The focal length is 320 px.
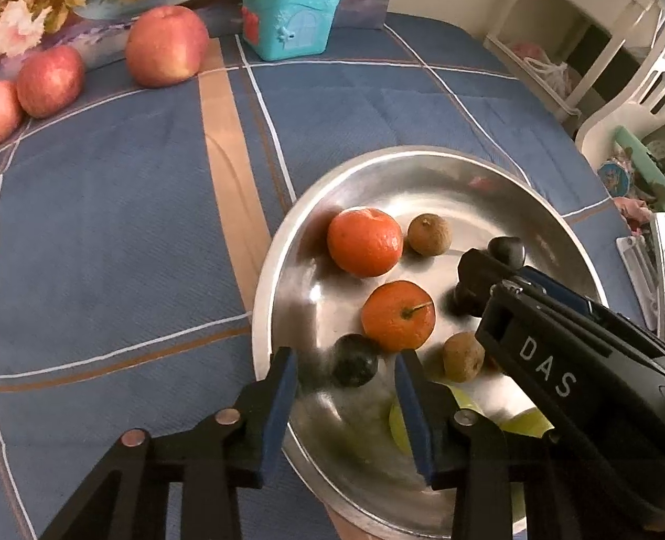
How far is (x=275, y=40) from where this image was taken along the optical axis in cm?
22.9

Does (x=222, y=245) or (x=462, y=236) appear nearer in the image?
(x=222, y=245)

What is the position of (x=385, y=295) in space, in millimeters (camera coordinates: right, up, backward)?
(24, -12, -148)

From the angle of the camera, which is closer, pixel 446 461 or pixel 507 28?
pixel 446 461

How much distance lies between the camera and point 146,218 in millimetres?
163

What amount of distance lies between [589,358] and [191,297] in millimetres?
163

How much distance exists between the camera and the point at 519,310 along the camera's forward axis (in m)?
0.07

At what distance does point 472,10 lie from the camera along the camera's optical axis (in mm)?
371

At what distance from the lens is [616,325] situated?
100mm

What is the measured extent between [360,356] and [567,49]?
84.1 cm

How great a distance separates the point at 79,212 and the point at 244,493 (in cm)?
18.8

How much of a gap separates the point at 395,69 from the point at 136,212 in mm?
269

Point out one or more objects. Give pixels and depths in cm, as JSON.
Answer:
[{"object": "steel bowl", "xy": [280, 269], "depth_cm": 13.7}, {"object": "teal box", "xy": [287, 14], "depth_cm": 20.7}, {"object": "blue checked cloth", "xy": [101, 227], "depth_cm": 15.6}]

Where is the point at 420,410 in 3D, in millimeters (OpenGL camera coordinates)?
(24, -39, -80)

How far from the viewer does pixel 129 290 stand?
0.15 m

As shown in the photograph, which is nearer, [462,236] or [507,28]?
[462,236]

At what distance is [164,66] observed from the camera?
190 millimetres

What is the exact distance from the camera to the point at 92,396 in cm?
12.2
